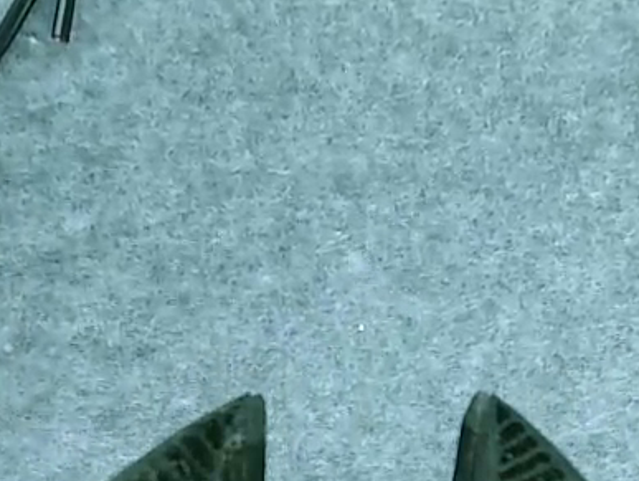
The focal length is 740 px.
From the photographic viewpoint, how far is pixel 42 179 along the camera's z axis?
0.790 feet

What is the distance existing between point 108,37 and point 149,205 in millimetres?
54

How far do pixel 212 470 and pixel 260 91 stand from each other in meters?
0.16

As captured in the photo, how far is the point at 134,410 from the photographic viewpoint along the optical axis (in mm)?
250

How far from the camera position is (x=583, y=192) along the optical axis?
0.858 ft

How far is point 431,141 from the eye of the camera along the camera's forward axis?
0.834 feet

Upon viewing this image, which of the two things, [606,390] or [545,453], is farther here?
[606,390]

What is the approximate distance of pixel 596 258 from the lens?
0.26 metres

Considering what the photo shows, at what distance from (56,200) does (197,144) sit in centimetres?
4.9

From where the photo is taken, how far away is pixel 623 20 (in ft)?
0.85

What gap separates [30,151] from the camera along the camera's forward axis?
24.0 cm

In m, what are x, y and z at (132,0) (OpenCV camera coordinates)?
(-0.059, -0.075, 0.241)

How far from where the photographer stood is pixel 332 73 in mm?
249

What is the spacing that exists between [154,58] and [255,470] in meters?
0.16

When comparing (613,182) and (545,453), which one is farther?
(613,182)

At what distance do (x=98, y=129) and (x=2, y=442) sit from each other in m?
0.11

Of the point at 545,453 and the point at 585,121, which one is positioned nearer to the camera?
the point at 545,453

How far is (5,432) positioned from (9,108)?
0.11 meters

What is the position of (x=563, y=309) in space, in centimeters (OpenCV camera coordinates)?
(8.7, 2.5, 26.3)

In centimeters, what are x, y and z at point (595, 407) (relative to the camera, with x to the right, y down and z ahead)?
(10.0, 6.0, 26.7)

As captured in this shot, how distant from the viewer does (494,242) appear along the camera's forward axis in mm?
259
